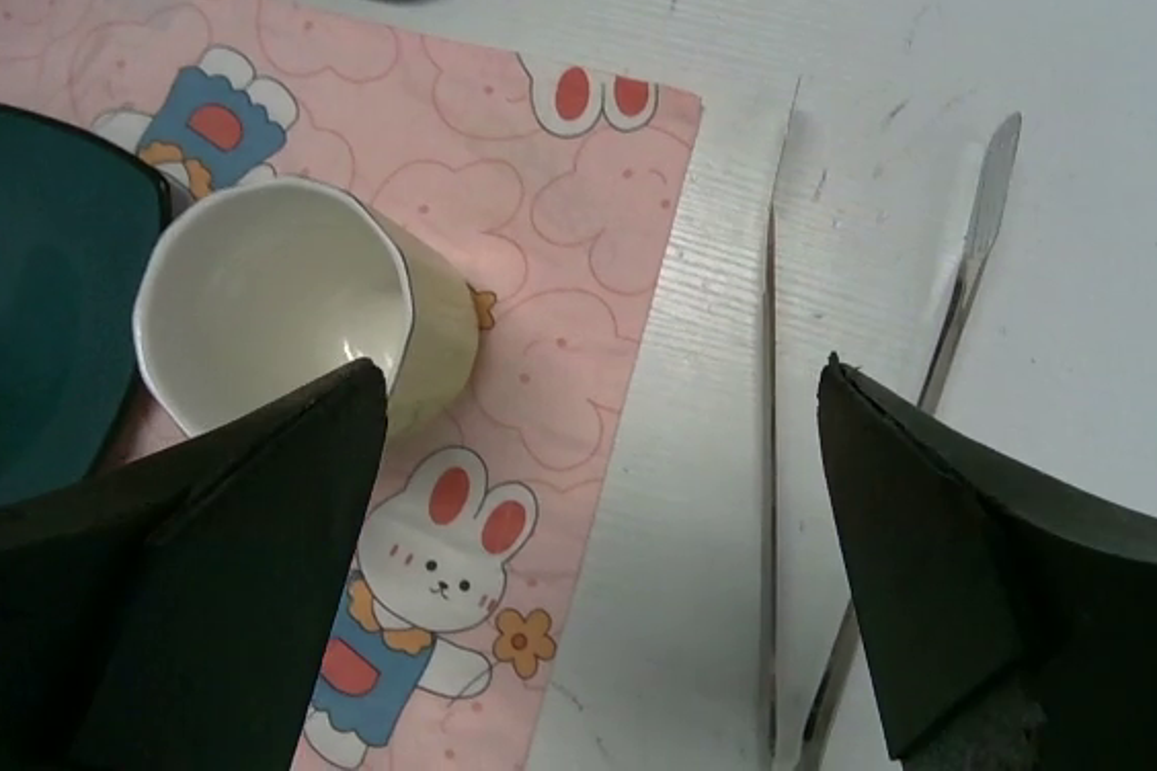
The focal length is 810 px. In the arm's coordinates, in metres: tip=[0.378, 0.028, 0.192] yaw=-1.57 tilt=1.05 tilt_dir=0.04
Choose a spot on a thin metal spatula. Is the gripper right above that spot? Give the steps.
Thin metal spatula: at (1000, 154)
Going straight down, the gripper lands at: (650, 403)
Gap right in the image ≈ 0.145 m
Gap up in the image ≈ 0.101 m
Image right, in the arm's axes = (cos(yaw), sin(yaw)) = (cos(-1.57), sin(-1.57)) = (0.001, -1.000)
Image up, in the arm's axes = (-sin(yaw), cos(yaw)) = (1.000, 0.001)
Move = gap right · image right + gap up · image up = 0.145 · (0.001, -1.000) + 0.101 · (1.000, 0.001) = (0.101, -0.145) m
New position = tip + move = (0.378, 0.028) + (0.101, -0.145) = (0.479, -0.117) m
Distance to move = √(0.101² + (-0.145)²) = 0.177 m
Lined up (within 0.02 m)? 0.177 ≥ 0.02, so no
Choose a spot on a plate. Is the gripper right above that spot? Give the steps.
Plate: at (70, 206)
Going straight down, the gripper lands at: (650, 403)
Gap right in the image ≈ -0.244 m
Gap up in the image ≈ 0.081 m
Image right, in the arm's axes = (cos(yaw), sin(yaw)) = (cos(-1.57), sin(-1.57)) = (0.001, -1.000)
Image up, in the arm's axes = (-sin(yaw), cos(yaw)) = (1.000, 0.001)
Move = gap right · image right + gap up · image up = -0.244 · (0.001, -1.000) + 0.081 · (1.000, 0.001) = (0.081, 0.244) m
New position = tip + move = (0.378, 0.028) + (0.081, 0.244) = (0.459, 0.272) m
Distance to move = √(0.081² + 0.244²) = 0.257 m
Lined up (within 0.02 m)? 0.257 ≥ 0.02, so no
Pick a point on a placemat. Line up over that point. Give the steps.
Placemat: at (532, 167)
Going straight down, the gripper lands at: (650, 403)
Gap right in the image ≈ -0.050 m
Gap up in the image ≈ 0.099 m
Image right, in the arm's axes = (cos(yaw), sin(yaw)) = (cos(-1.57), sin(-1.57)) = (0.001, -1.000)
Image up, in the arm's axes = (-sin(yaw), cos(yaw)) = (1.000, 0.001)
Move = gap right · image right + gap up · image up = -0.050 · (0.001, -1.000) + 0.099 · (1.000, 0.001) = (0.099, 0.050) m
New position = tip + move = (0.378, 0.028) + (0.099, 0.050) = (0.477, 0.078) m
Distance to move = √(0.099² + 0.050²) = 0.111 m
Lined up before the move (within 0.02 m)? 0.111 ≥ 0.02, so no
